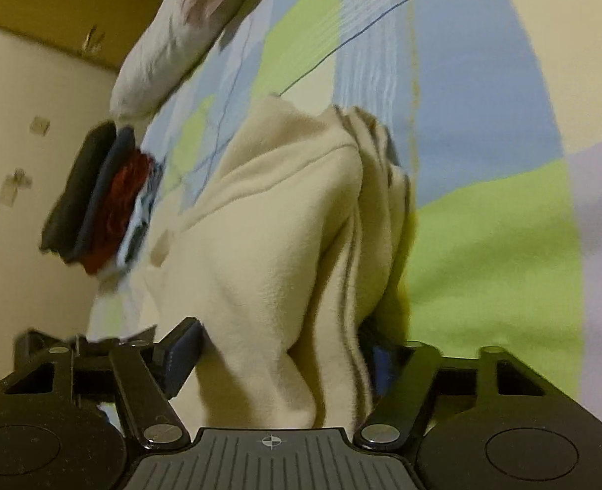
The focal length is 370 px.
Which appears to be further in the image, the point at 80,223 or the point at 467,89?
the point at 80,223

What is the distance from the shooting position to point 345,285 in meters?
0.122

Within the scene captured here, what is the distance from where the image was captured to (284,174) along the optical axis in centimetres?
14.3

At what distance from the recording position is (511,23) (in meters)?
0.135

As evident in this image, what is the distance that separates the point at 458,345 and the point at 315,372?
53mm

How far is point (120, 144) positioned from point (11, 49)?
1685 mm

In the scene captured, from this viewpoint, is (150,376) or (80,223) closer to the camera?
(150,376)

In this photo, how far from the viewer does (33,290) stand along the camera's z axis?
52.82 inches

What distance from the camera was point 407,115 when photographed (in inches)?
7.10

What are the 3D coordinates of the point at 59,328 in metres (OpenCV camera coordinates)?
(-1.092, 0.388, 1.390)

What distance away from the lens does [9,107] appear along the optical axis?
133.9cm

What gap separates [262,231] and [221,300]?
3.0 centimetres

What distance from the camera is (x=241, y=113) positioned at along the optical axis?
0.409 m

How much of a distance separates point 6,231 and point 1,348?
0.544 meters

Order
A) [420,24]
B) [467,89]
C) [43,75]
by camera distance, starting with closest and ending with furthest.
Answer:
[467,89] → [420,24] → [43,75]

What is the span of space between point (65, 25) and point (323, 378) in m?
2.228

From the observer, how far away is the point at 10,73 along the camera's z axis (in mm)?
1338

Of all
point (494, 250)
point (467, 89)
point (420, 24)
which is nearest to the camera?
point (494, 250)

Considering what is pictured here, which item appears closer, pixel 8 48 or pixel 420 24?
pixel 420 24

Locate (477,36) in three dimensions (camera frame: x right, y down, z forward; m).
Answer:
(0.094, -0.106, 0.154)

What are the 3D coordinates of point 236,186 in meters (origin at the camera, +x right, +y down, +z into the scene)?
(-0.028, -0.026, 0.158)

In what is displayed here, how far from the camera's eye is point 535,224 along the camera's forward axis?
0.109 metres

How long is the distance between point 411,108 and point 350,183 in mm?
85
